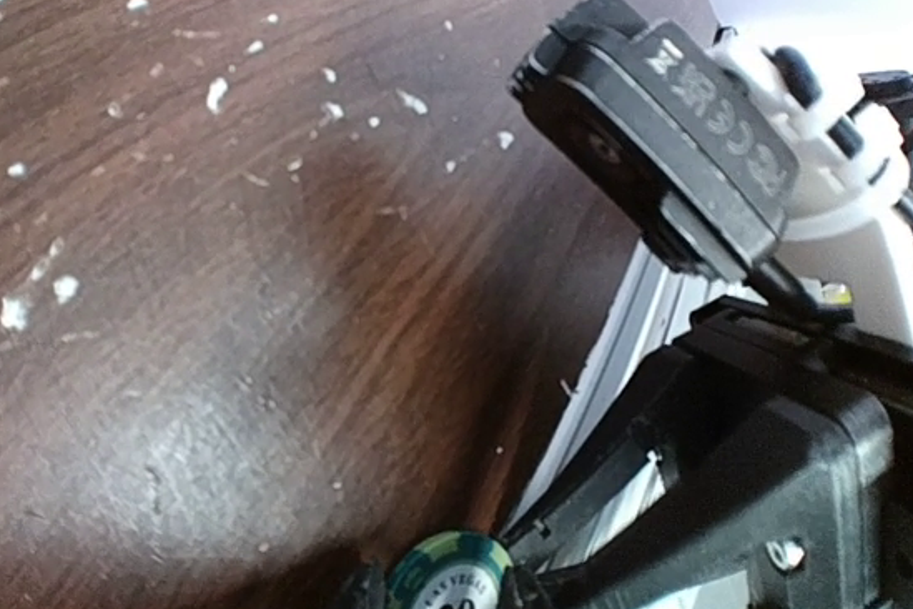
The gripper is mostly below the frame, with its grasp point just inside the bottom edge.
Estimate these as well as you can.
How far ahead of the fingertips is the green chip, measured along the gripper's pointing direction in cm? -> 0.8
